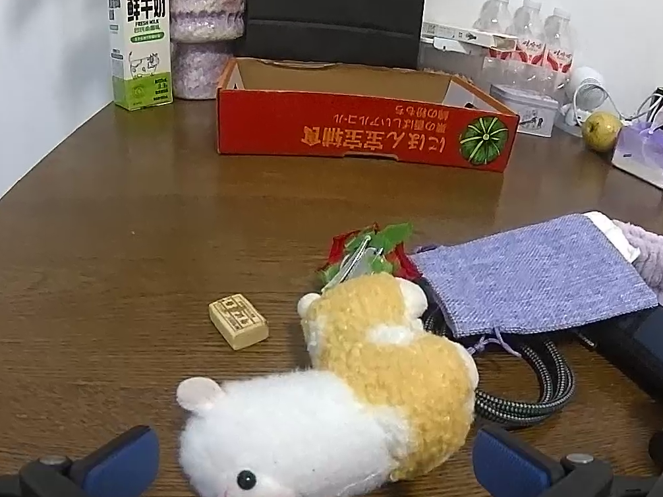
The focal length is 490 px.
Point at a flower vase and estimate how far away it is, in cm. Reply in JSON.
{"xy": [204, 14], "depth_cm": 59.8}
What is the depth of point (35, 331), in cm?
25.7
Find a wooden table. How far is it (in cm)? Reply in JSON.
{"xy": [89, 265], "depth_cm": 31.6}
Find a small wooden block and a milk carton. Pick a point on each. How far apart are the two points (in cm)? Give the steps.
Small wooden block: at (238, 321), depth ≈ 26.2 cm
Milk carton: at (140, 41), depth ≈ 58.3 cm
Difference in the image plane ≈ 43.2 cm
Depth difference = 58.3 − 26.2 = 32.1 cm
Straight-line distance = √(difference in the image plane² + depth difference²) = √(43.2² + 32.1²) = 53.8 cm
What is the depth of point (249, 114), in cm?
46.4
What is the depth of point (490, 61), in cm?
71.1
